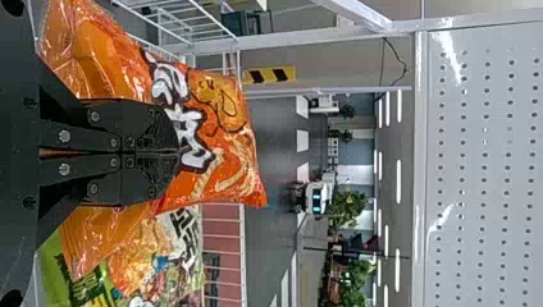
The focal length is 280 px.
<question>From where the camera is, is the point at (x=502, y=15) the more distant one compared to the point at (x=264, y=123)? Yes or no?</question>
<answer>no</answer>
<question>For this image, determine the depth of the point at (x=310, y=206). I need it in metres. Reply in plain English.</question>
<answer>5.48 m or so.</answer>
<question>Give me the depth of the point at (x=396, y=19). I need it in metres. Reply in plain English.</question>
<answer>Close to 1.83 m.</answer>
<question>Guess how far the point at (x=328, y=125) is from the lens. I need it in metres. Reply in plain English.</question>
<answer>10.73 m from the camera.</answer>
<question>what depth is the point at (x=400, y=14) at
I need it in metres. Reply in plain English.</question>
<answer>It's roughly 1.82 m from the lens.</answer>
<question>How far is the point at (x=290, y=14) from me, looking through this camera in metres? Reply in plain English.</question>
<answer>The depth is 2.01 m.</answer>
